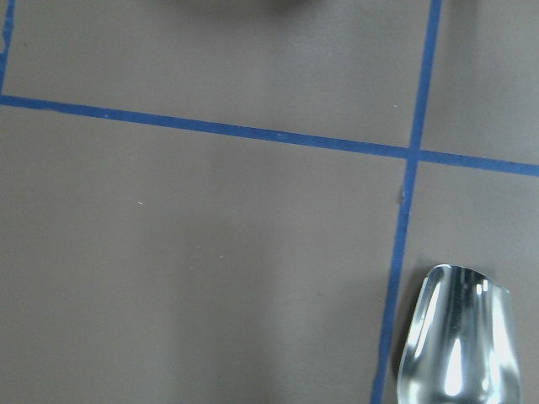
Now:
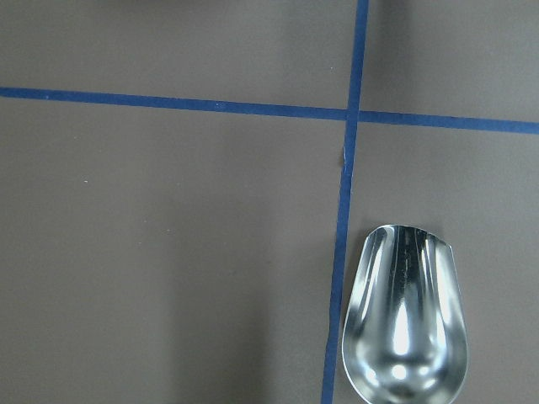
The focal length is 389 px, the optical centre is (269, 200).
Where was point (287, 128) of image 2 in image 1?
[348, 162]
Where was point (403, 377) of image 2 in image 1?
out of view
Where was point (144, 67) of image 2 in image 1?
[207, 93]
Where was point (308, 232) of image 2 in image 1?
[363, 267]
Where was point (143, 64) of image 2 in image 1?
[206, 89]
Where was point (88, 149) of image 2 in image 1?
[145, 170]
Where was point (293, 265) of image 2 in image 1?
[346, 299]
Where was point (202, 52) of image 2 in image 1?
[266, 82]
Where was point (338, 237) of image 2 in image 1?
[393, 274]
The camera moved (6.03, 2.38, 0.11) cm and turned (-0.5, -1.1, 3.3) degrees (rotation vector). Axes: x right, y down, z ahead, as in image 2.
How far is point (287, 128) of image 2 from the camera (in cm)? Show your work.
Match in image 1: (348, 162)
Lens distortion: small
With the camera's turn undone = (348, 162) rotated by (0.5, 1.1, -3.3) degrees = (353, 154)
Disparity in x = 353 - 287 = 66 px
Pixels from centre = 353 - 269 = 84 px
Depth = (focal length * move right - pixels from centre * move ahead) / disparity = (389 * 6.03 - 84 * 0.11) / 66 = (2345.67 - 9.24) / 66 = 2336.43 / 66 = 35.4 cm
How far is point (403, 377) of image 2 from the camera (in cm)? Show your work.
Match in image 1: out of view, so can't triangulate
Depth by eye ~ 31.8 cm
